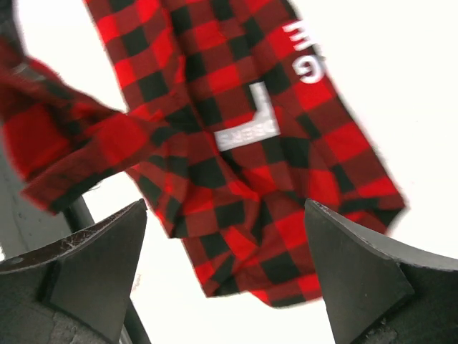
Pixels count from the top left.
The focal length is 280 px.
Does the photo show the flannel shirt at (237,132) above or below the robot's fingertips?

above

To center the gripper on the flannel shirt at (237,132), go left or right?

right

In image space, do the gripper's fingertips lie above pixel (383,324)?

yes

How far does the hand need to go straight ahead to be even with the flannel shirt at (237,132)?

about 7.4 in

